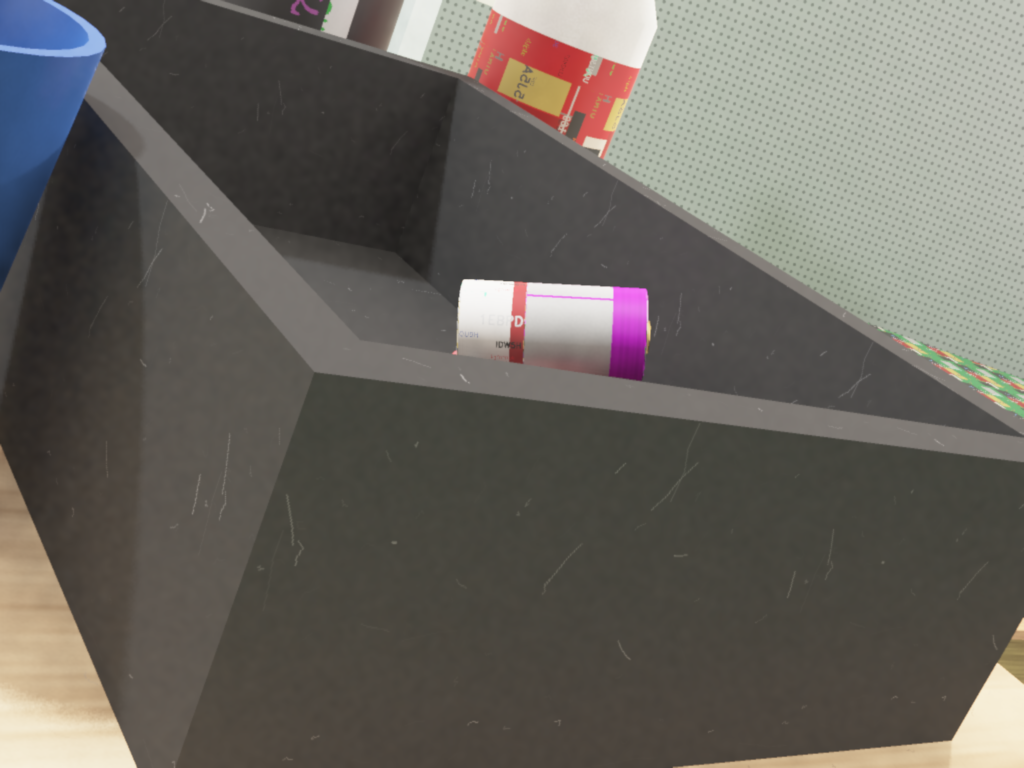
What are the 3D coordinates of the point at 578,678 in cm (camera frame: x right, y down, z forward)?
(1.2, 5.2, 23.1)

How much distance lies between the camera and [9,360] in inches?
10.95

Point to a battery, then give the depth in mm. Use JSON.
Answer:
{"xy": [556, 326], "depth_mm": 345}

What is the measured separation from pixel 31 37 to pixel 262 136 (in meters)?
0.211

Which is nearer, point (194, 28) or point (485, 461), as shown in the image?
point (485, 461)

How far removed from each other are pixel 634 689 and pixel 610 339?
0.124 m

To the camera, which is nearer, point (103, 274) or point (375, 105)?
point (103, 274)

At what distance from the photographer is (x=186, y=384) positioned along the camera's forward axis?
20.4 cm

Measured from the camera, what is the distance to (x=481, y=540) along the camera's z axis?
0.202m

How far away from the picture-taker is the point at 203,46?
0.440m

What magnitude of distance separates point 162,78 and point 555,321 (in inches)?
7.06

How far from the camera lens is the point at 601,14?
493mm

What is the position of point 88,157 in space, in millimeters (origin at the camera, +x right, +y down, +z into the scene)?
(-81, -43, 252)

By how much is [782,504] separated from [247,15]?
0.287m

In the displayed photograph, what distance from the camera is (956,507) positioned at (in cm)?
26.7

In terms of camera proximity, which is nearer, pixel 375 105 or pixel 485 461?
pixel 485 461

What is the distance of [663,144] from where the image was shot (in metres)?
3.907

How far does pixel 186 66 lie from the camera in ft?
1.444
